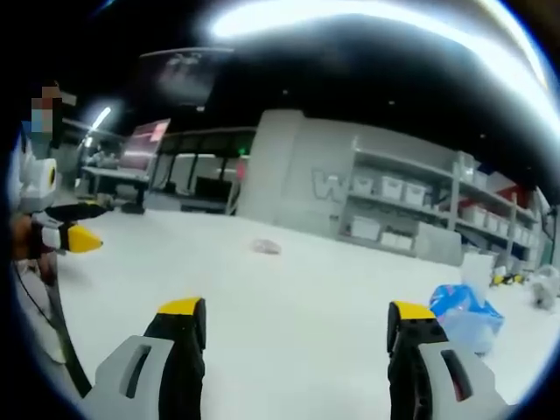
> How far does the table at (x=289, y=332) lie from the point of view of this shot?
Around 168mm.
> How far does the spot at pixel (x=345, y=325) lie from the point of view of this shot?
Around 196mm.
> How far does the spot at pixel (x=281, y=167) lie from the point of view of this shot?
Around 2950mm.
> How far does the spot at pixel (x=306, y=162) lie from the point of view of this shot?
Around 3007mm.
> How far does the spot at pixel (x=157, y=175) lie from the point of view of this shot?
Around 3911mm.
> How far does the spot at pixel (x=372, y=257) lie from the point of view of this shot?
Around 780mm.
